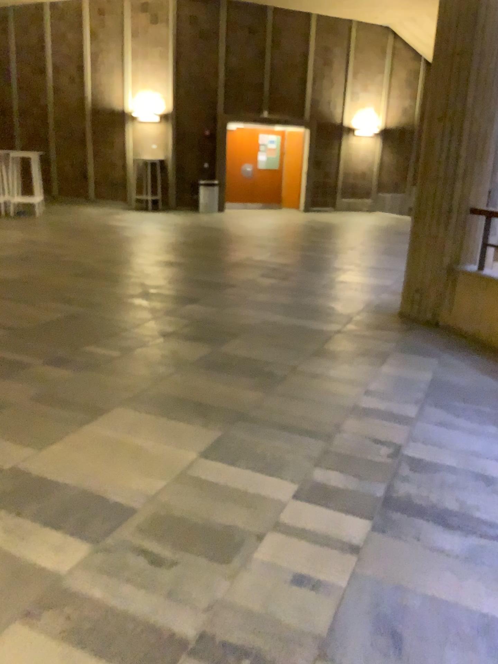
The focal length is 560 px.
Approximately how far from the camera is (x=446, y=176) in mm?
4195

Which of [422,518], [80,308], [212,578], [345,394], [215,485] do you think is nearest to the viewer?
[212,578]

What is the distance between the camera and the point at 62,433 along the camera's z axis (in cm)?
248

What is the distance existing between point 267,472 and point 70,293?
324 cm

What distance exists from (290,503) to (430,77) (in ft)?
11.6

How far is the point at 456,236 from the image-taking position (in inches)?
167

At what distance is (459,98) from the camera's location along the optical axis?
4023 mm

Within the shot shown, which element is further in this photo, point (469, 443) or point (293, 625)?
point (469, 443)

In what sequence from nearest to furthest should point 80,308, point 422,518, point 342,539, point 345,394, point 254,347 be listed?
1. point 342,539
2. point 422,518
3. point 345,394
4. point 254,347
5. point 80,308

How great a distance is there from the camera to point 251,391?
118 inches

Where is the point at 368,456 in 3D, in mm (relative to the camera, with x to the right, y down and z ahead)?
(510, 558, 2359)

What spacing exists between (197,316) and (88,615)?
295cm

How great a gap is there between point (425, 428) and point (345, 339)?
52.0 inches

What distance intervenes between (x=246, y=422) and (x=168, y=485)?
2.10 feet

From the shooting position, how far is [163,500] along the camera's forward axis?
78.7 inches

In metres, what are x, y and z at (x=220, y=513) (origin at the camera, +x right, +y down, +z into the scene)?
(-0.10, 0.66, 1.94)

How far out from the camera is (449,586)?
1652 mm

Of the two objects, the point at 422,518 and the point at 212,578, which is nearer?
the point at 212,578

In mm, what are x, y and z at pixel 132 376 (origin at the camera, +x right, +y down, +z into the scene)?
(-653, 290, 3146)

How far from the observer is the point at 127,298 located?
4773 millimetres

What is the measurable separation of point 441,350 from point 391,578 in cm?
239

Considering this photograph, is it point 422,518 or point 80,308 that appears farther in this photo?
point 80,308

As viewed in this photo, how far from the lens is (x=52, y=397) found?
9.32 feet
